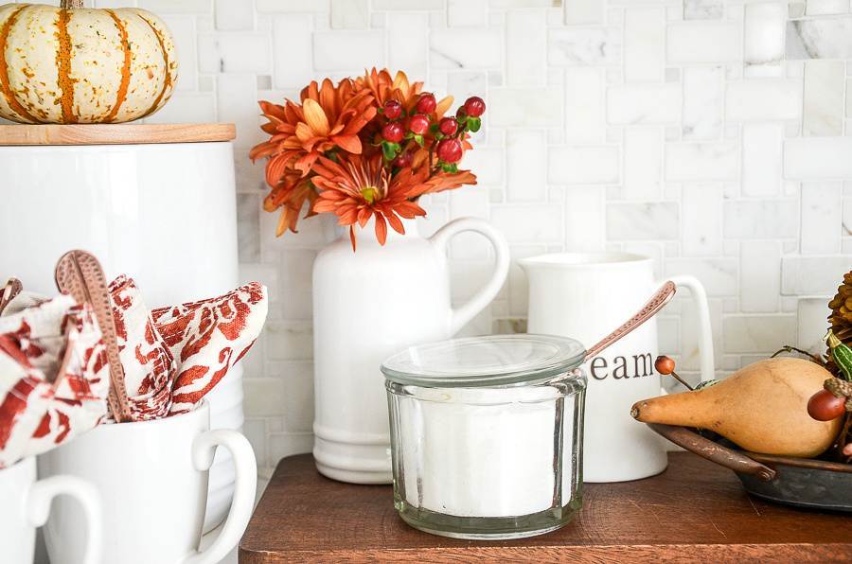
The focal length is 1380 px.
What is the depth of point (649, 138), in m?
0.905
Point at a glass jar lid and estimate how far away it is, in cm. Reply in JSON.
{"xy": [486, 361], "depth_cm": 77.4}
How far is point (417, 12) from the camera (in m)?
0.892
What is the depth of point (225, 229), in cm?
83.4
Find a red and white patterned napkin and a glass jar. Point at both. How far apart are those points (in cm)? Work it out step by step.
Red and white patterned napkin: at (182, 345), depth ≈ 73.3 cm
Glass jar: at (488, 435), depth ≈ 73.6 cm
Offset in the image plane ≈ 16.9 cm
Depth offset = 73.6 − 73.3 = 0.3 cm
Straight-line distance = √(offset in the image plane² + depth offset²) = √(16.9² + 0.3²) = 16.9 cm
